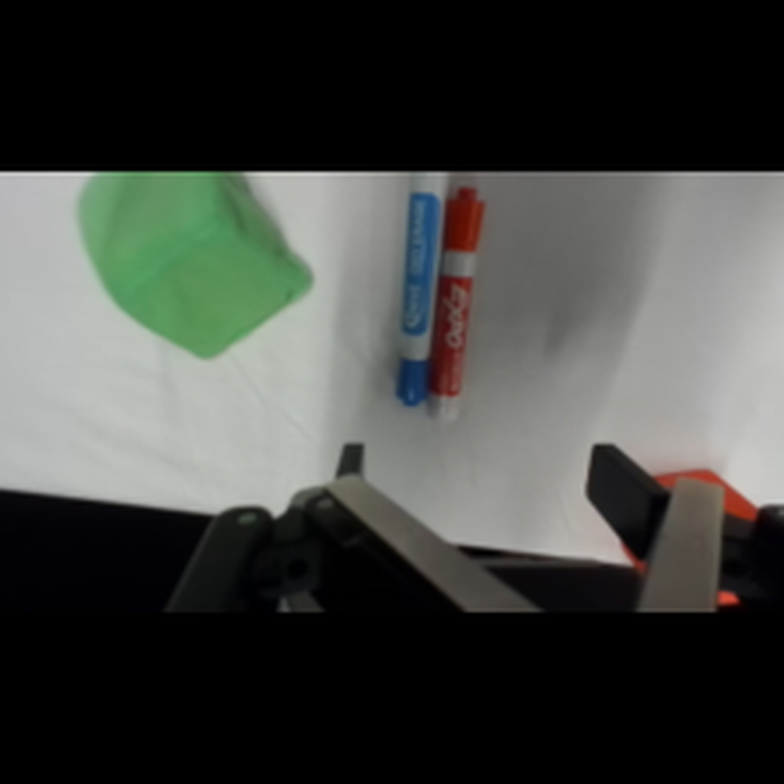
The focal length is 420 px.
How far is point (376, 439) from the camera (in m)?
0.264
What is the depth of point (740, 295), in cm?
22.3
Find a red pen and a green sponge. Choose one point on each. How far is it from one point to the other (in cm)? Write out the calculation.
Red pen: at (463, 215), depth ≈ 19.7 cm
Green sponge: at (190, 257), depth ≈ 18.4 cm
Gap in the image plane ≈ 12.3 cm
Depth gap = 19.7 - 18.4 = 1.3 cm
Total distance = sqrt(gap in the image plane^2 + depth gap^2) = sqrt(12.3^2 + 1.3^2) = 12.4 cm
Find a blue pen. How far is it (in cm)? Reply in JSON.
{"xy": [428, 190], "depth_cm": 19.9}
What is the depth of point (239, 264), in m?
0.194
